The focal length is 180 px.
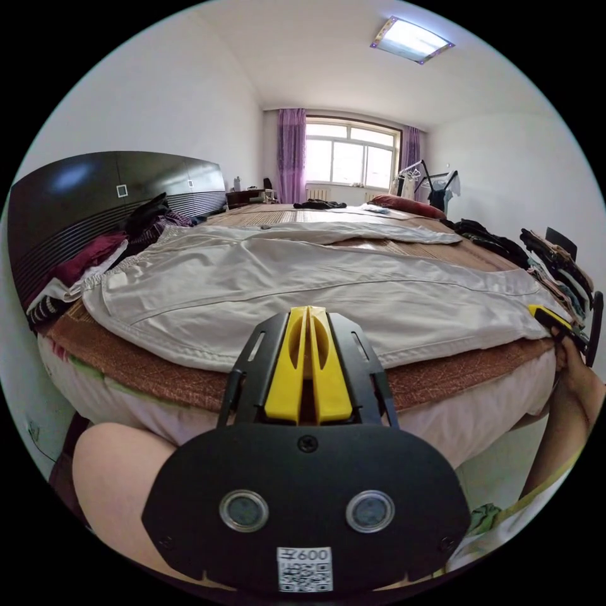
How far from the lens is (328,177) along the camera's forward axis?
15.650 feet

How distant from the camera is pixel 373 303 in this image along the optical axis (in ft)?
1.057

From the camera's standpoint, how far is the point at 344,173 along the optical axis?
15.269 ft

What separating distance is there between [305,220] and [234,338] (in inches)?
43.99

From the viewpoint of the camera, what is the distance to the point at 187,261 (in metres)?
0.446

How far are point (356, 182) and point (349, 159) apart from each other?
81.7 centimetres

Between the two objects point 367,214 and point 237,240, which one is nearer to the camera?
point 237,240

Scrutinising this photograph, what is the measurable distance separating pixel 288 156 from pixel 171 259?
582.3 cm

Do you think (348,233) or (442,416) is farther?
(348,233)

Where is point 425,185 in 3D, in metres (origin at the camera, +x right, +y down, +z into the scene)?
(3.060, -3.183, 3.322)

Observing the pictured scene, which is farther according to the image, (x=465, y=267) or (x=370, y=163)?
(x=370, y=163)

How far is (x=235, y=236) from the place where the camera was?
68.1 cm

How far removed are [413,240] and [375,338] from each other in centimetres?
87.8

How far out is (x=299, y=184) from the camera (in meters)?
4.737

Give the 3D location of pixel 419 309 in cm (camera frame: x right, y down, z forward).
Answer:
(21.5, 0.1, 30.2)

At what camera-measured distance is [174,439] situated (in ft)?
0.465

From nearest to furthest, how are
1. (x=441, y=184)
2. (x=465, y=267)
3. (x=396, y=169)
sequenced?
(x=465, y=267), (x=441, y=184), (x=396, y=169)

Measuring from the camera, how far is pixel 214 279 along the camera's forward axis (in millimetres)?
382

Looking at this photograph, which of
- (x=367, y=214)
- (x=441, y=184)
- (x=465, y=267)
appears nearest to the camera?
(x=465, y=267)

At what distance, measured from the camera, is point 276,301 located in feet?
1.086

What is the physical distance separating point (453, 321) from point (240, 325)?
37.8 centimetres

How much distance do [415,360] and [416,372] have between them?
1.7 centimetres

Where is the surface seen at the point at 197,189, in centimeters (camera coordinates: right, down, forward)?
(-144.7, -157.7, 178.5)
